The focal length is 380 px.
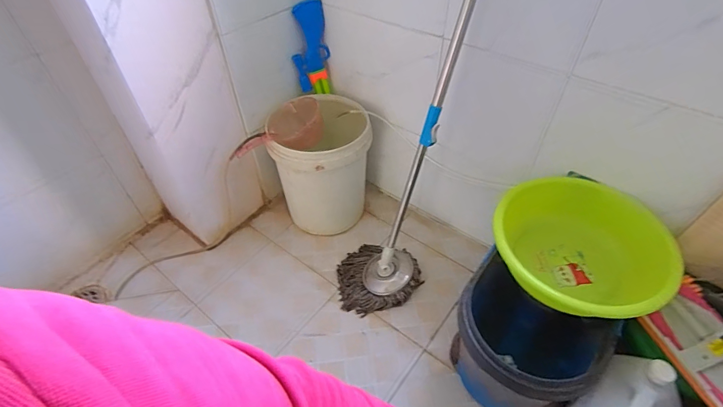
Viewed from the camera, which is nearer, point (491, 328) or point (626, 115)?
point (626, 115)

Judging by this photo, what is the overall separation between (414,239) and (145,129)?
2.969ft

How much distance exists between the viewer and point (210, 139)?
1.169 metres

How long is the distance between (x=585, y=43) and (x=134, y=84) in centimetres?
113.6

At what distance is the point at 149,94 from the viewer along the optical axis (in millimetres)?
1093

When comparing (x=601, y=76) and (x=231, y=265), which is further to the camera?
(x=231, y=265)

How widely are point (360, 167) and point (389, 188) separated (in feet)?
1.001

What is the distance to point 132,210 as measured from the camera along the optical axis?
122.5 centimetres

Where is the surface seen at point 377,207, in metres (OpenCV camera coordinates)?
(0.058, 0.016, 1.373)

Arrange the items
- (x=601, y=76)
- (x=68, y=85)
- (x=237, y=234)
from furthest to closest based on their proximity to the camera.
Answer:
(x=237, y=234)
(x=68, y=85)
(x=601, y=76)

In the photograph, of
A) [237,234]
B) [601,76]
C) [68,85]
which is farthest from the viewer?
[237,234]

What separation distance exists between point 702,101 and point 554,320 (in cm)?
57.8

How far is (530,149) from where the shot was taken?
93.1 centimetres

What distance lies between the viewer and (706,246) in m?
0.765

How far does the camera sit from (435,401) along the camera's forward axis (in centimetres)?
90.5

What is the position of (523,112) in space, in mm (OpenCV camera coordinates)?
(380, -214, 884)

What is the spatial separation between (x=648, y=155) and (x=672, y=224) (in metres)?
0.173

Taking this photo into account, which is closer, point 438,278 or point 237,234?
point 438,278

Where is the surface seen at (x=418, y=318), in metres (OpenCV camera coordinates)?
(0.161, 0.327, 1.068)

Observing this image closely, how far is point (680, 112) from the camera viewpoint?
0.684 meters

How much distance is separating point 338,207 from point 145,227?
698 millimetres

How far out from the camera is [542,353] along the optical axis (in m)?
0.965

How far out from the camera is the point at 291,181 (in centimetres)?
109.6
